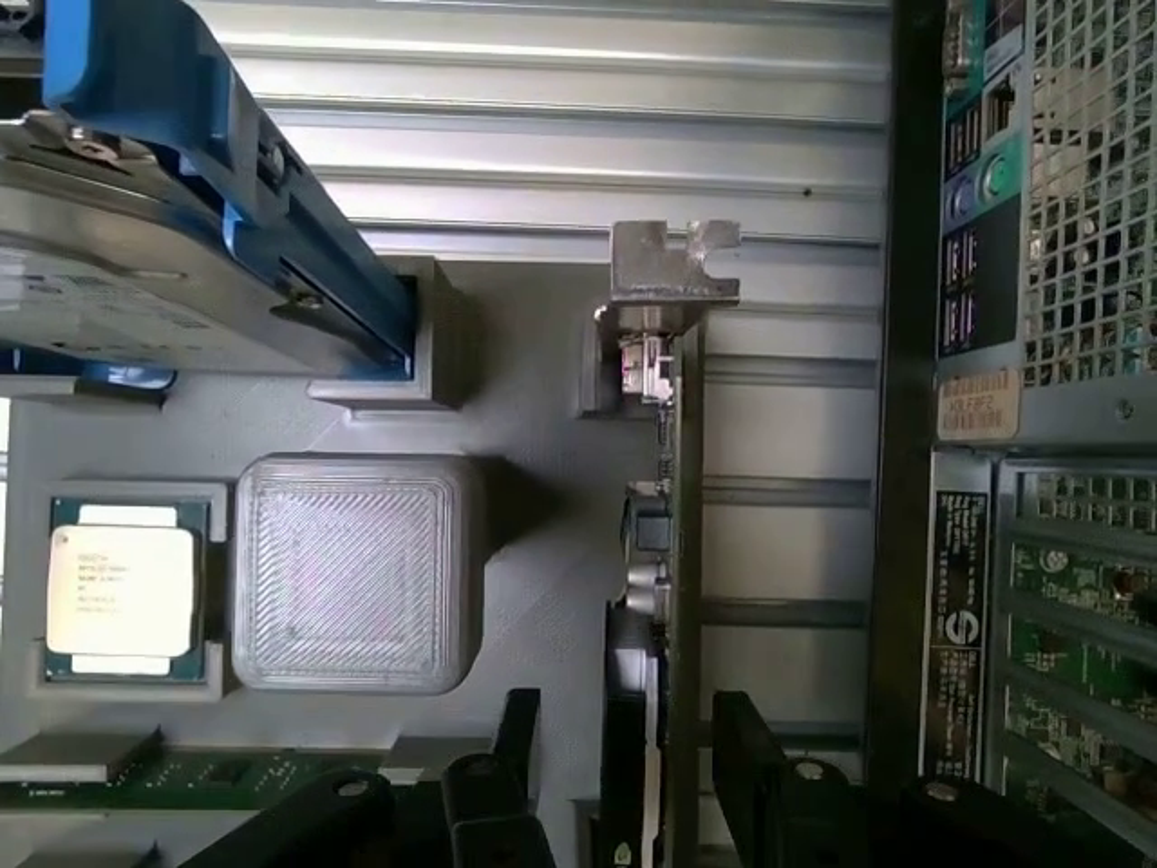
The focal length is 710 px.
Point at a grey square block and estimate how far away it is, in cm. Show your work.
Location: (353, 570)
Edges: (232, 574), (481, 574)
Size in the image = 481 - 232 = 249 px
Physical size ~ 2.9 cm
Distance from the camera = focal length * physical size / size in the image = 710 * 2.9 / 249 = 8.3 cm
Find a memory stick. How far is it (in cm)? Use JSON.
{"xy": [163, 776], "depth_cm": 20.1}
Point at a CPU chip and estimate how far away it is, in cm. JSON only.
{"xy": [123, 588], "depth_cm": 20.2}
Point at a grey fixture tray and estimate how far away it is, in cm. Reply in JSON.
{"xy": [541, 545], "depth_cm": 22.1}
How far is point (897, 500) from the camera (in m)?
0.21
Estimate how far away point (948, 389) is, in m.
0.20
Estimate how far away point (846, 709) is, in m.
0.22
